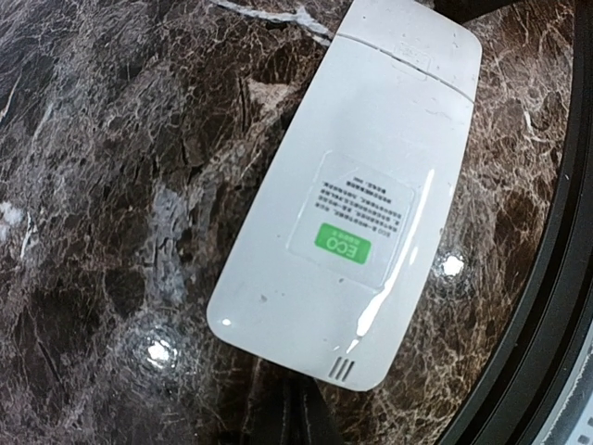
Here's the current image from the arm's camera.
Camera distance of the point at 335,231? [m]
0.084 m
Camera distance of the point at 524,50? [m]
0.118 m
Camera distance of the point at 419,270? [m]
0.085 m
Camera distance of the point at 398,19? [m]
0.095 m
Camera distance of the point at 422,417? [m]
0.096 m
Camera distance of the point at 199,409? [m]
0.093 m
